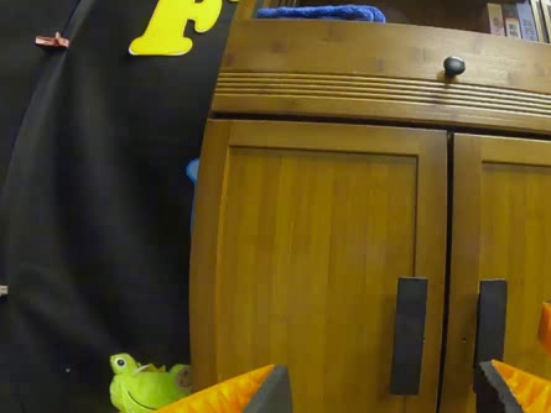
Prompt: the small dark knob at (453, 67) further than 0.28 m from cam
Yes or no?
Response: yes

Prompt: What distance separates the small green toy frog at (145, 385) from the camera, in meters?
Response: 0.519 m

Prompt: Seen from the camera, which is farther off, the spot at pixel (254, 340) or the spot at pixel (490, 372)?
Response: the spot at pixel (254, 340)

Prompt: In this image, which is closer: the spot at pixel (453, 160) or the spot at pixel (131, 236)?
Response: the spot at pixel (453, 160)

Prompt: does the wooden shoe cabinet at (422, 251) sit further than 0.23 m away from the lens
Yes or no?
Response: yes

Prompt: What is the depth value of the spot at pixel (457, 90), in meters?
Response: 0.410 m

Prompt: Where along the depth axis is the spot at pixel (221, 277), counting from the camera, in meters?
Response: 0.432 m

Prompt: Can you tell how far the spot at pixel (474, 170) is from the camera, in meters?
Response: 0.401 m

